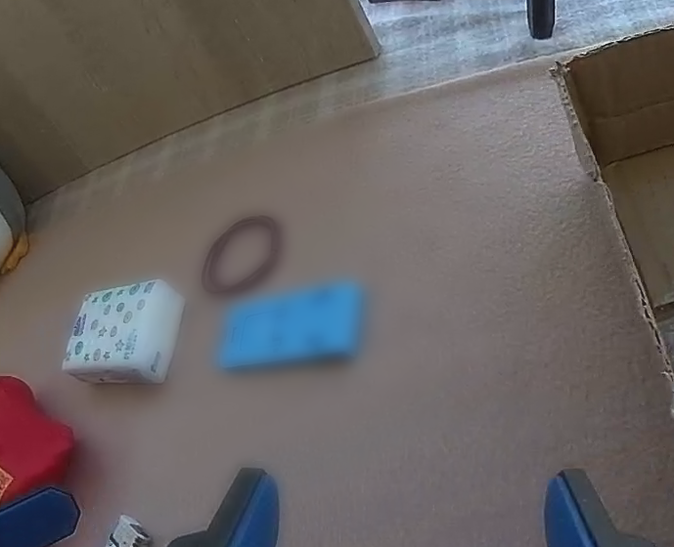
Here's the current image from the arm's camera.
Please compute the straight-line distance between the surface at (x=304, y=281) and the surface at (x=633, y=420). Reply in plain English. As the crow flies, the surface at (x=304, y=281) to the surface at (x=633, y=420) is 176mm.
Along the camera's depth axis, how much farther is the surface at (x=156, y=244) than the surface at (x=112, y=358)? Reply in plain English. The distance from the camera to the surface at (x=156, y=244) minus the distance to the surface at (x=112, y=358) comes out to 83mm.
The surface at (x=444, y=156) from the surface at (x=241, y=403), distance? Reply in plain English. Straight-line distance, the surface at (x=444, y=156) to the surface at (x=241, y=403): 163mm.
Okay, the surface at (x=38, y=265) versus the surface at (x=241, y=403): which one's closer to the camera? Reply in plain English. Between the surface at (x=38, y=265) and the surface at (x=241, y=403), the one that comes first in depth is the surface at (x=241, y=403).
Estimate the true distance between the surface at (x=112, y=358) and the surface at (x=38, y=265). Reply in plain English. The distance from the surface at (x=112, y=358) to the surface at (x=38, y=265) is 219mm.
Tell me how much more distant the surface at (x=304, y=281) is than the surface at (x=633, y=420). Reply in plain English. In this image, the surface at (x=304, y=281) is behind the surface at (x=633, y=420) by roughly 115mm.
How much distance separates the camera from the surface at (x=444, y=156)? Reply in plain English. Looking through the camera, the surface at (x=444, y=156) is about 310mm away.
